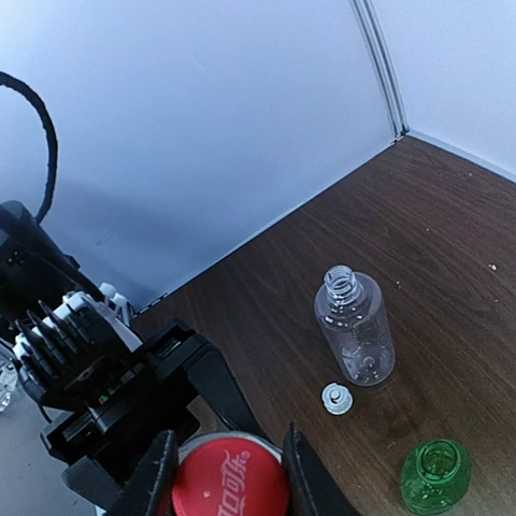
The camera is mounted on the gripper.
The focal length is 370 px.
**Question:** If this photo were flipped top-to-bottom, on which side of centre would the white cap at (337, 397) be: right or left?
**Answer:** right

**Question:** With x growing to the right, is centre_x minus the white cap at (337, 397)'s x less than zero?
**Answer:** yes

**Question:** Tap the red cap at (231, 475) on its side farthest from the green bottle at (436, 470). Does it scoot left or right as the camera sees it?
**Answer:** right

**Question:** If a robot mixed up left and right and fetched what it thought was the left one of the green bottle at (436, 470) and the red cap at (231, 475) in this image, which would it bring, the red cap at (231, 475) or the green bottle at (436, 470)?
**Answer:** the green bottle

